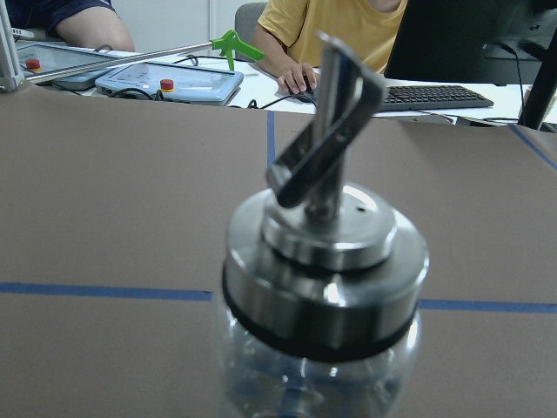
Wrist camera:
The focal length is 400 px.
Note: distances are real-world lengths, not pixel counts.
Measure the straight-line distance from the spot at pixel (480, 347) to the spot at pixel (320, 394). Reply in plain English.
The real-world distance between the spot at pixel (480, 347) and the spot at pixel (320, 394) is approximately 9.3 inches.
Does the camera see the spot at pixel (480, 347) at a greater distance than the spot at pixel (392, 189)? Reply YES or NO.
NO.
What's the distance to the spot at pixel (154, 158) from the camera position? Reply in plain English.
The estimated depth of the spot at pixel (154, 158) from the camera is 18.5 inches.
What distance separates the spot at pixel (25, 184) from the camera? Reply in plain English.
The spot at pixel (25, 184) sits 15.8 inches from the camera.
